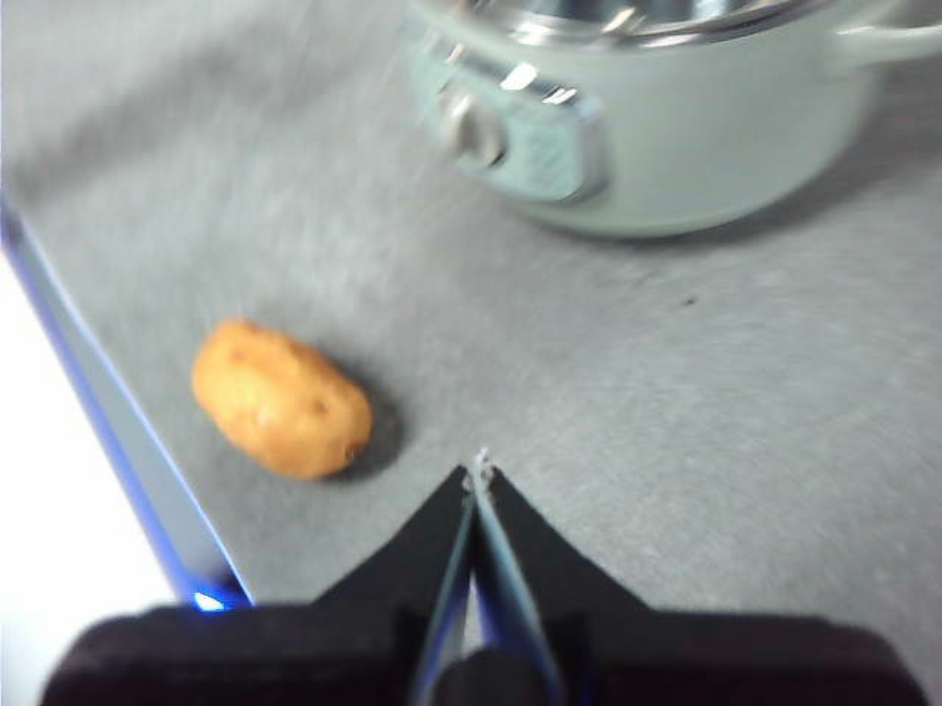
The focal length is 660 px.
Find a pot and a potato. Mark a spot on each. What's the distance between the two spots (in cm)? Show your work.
Pot: at (691, 133), depth ≈ 27.7 cm
Potato: at (283, 400), depth ≈ 29.8 cm
Difference in the image plane ≈ 20.9 cm
Depth difference = 29.8 - 27.7 = 2.1 cm
Total distance = √(difference in the image plane² + depth difference²) = √(20.9² + 2.1²) = 21.0 cm
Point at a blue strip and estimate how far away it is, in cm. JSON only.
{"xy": [102, 427], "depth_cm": 36.7}
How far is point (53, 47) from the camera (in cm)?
54.4
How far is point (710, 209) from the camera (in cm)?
31.8
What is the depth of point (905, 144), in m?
0.364
